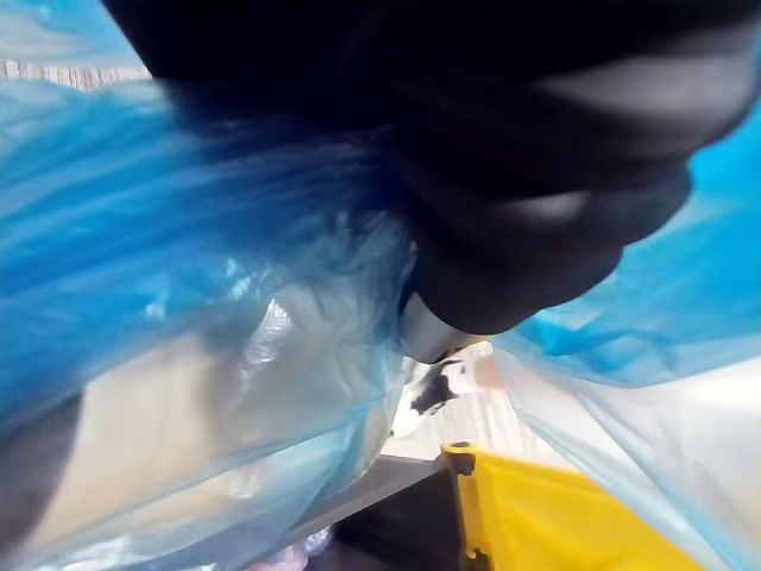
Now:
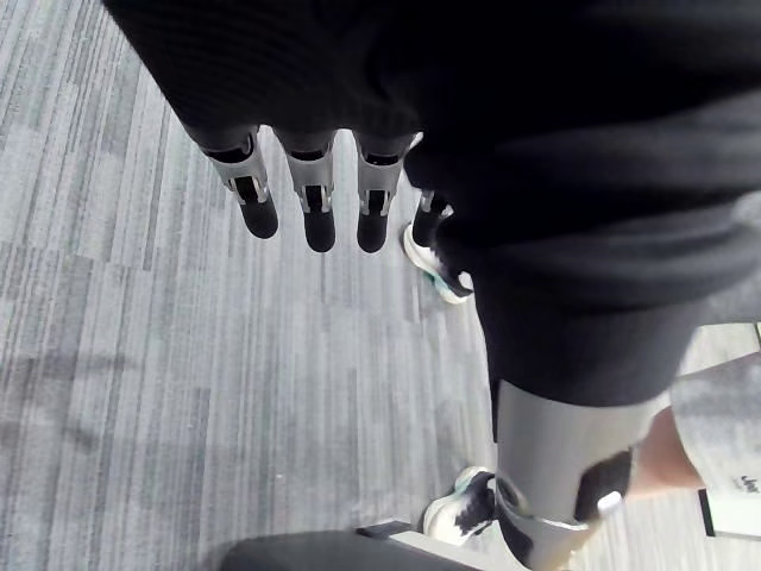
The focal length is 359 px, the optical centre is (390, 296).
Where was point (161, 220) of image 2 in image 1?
out of view
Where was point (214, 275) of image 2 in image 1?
out of view
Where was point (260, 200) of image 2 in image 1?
moved
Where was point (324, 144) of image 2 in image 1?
moved
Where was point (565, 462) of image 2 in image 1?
moved
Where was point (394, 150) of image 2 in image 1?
moved
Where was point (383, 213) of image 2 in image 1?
moved
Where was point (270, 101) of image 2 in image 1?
on the gripper
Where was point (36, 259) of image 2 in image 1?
out of view
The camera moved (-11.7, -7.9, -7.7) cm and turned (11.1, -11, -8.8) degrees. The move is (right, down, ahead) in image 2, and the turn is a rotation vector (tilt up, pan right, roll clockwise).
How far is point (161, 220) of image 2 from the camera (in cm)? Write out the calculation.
In image 1: out of view, so can't triangulate
Depth ≈ 53.7 cm
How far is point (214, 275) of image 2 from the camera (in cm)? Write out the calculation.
In image 1: out of view, so can't triangulate
Depth ≈ 56.3 cm
